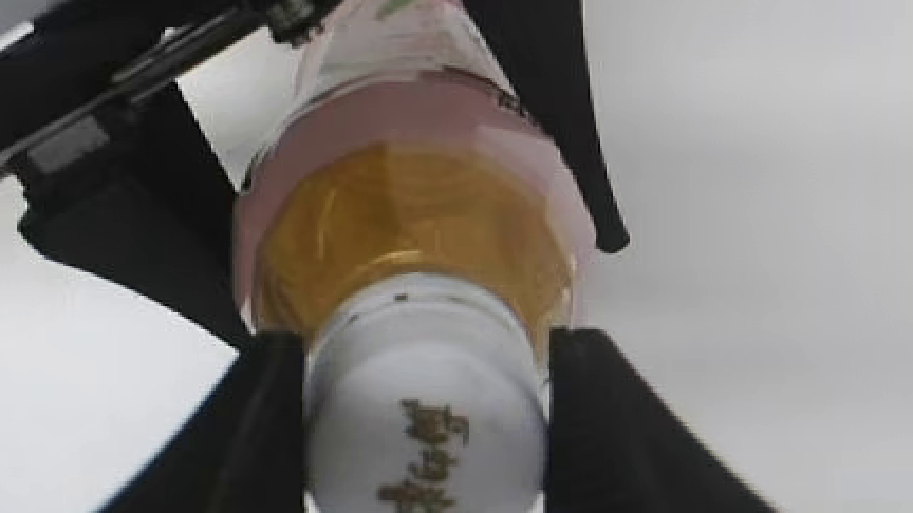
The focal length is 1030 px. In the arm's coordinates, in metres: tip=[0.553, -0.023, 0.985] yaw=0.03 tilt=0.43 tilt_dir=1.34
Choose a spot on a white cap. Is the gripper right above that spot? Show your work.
White cap: pixel (425, 448)
Spot straight below the gripper: (430, 409)
Offset right in the picture ≈ -0.002 m
Offset up in the picture ≈ -0.002 m
Picture right, in the arm's axes = (cos(yaw), sin(yaw)) = (cos(0.03), sin(0.03)) = (1.000, 0.030)
Picture up, in the arm's axes = (-sin(yaw), cos(yaw)) = (-0.030, 1.000)
Move = offset right × picture right + offset up × picture up = -0.002 × (1.000, 0.030) + (-0.002) × (-0.030, 1.000) = (-0.002, -0.002) m
New position = tip + move = (0.553, -0.023) + (-0.002, -0.002) = (0.551, -0.025) m
Distance to move = √((-0.002)² + (-0.002)²) = 0.003 m
Lined up (within 0.02 m)? 0.003 < 0.02, so yes
